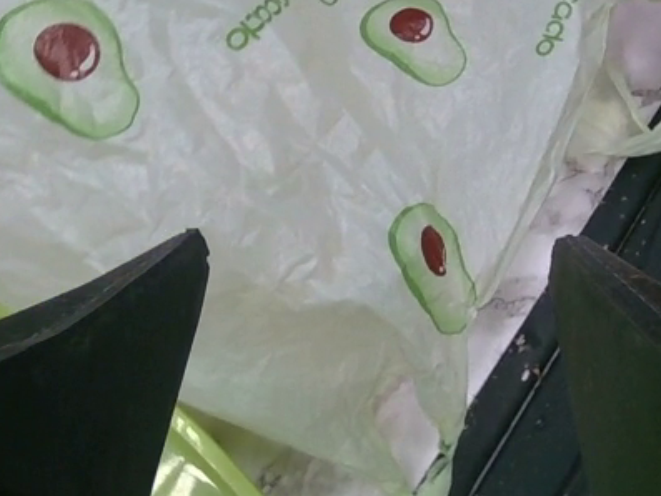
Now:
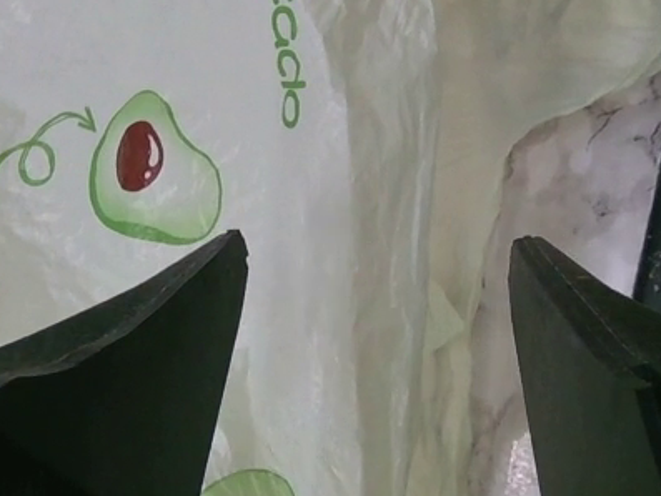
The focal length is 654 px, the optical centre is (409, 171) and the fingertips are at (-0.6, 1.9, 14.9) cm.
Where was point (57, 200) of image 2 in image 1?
[336, 18]
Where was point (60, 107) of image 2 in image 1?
out of view
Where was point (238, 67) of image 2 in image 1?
[515, 15]
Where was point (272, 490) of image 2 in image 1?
[439, 221]
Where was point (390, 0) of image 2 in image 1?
[598, 32]
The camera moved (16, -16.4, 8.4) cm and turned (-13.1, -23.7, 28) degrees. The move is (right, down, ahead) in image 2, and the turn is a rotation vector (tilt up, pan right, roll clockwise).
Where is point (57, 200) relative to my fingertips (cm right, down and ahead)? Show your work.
Same point in image 1: (336, 18)
Lens distortion: small
With the camera's turn undone = (336, 18) rotated by (13.1, 23.7, -28) degrees = (497, -161)
Parallax in x = 497 − 57 = 440 px
Pixels from centre = 497 − 409 = 88 px
Depth = (focal length × move right − pixels from centre × move ahead) / parallax = (654 × 16 − 88 × 8.4) / 440 = (10464 − 739.2) / 440 = 9724.8 / 440 = 22.1 cm
Right of the camera ≈ -12.0 cm
Down from the camera ≈ 1.0 cm
Offset = (right, down, depth) − fingertips = (-12.0, 1.0, 22.1) − (-0.6, 1.9, 14.9) = (-11.4, -0.9, 7.2) cm
Would the fingertips close on that exact spot? no
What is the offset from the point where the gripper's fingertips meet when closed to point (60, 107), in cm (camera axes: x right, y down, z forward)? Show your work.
Same point in image 1: out of view, so can't triangulate
Estimated depth ≈ 22.9 cm
Right of the camera = (x − centre x) × depth / focal length = (60 − 409) × 22.9 / 654 = -12.2 cm
Down from the camera = (y − centre y) × depth / focal length = (107 − 171) × 22.9 / 654 = -2.2 cm
Offset = (right, down, depth) − fingertips = (-12.2, -2.2, 22.9) − (-0.6, 1.9, 14.9) = (-11.6, -4.1, 8.0) cm
Would the fingertips close on that exact spot? no
